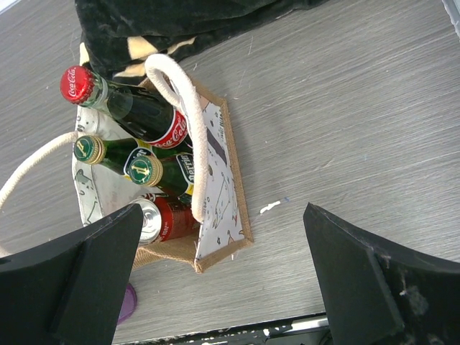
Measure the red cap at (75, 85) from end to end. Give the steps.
Physical span ≈ 2.6 cm
Edges: (70, 102), (82, 67)
Span in the image = √((82 − 70)² + (102 − 67)²) = 37 px
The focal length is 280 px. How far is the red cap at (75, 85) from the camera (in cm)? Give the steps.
Depth = focal length × physical span / span in the image = 280 × 2.6 / 37 = 19.7 cm
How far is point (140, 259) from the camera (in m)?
0.29
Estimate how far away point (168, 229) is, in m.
0.33
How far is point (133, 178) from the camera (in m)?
0.25
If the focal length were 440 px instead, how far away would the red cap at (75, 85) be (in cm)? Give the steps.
Depth = focal length × physical span / span in the image = 440 × 2.6 / 37 = 30.9 cm
